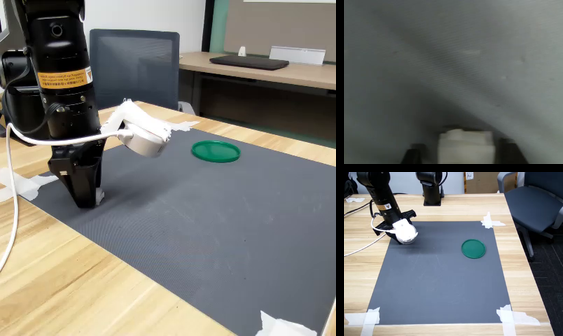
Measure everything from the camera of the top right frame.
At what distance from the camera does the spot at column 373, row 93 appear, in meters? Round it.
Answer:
0.10 meters
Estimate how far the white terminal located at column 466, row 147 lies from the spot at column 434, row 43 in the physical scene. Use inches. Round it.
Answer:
2 inches
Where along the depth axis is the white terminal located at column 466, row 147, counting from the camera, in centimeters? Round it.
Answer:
10 centimeters
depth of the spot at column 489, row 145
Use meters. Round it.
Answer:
0.10 meters
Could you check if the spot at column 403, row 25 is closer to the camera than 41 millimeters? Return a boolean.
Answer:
false
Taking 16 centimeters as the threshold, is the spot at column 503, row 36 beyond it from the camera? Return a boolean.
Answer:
false
